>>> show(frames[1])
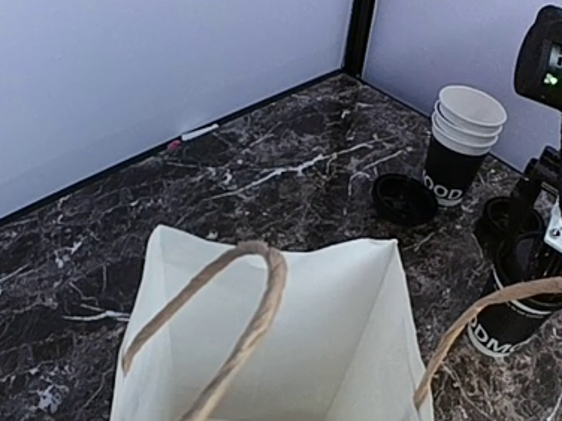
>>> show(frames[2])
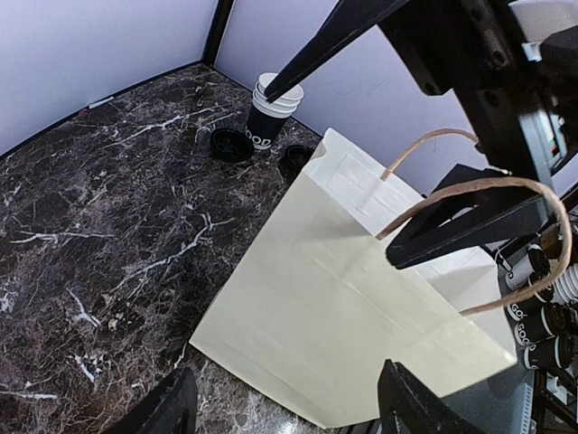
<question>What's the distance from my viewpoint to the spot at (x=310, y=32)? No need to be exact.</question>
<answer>66 cm</answer>
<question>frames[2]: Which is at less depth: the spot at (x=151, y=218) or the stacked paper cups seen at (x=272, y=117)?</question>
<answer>the spot at (x=151, y=218)</answer>
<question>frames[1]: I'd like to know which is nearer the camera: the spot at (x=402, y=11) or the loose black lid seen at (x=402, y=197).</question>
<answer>the loose black lid seen at (x=402, y=197)</answer>
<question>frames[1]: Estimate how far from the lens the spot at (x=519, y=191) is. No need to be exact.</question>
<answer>40 cm</answer>
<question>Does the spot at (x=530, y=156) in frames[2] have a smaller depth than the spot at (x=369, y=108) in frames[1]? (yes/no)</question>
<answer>yes</answer>
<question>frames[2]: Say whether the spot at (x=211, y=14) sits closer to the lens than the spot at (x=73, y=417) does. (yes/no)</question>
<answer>no</answer>
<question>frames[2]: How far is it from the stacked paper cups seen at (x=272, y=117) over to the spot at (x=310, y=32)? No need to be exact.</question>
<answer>30 cm</answer>
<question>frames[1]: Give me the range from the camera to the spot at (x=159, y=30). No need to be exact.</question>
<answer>62 cm</answer>
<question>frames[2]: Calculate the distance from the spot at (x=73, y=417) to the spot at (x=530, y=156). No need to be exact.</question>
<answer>46 cm</answer>
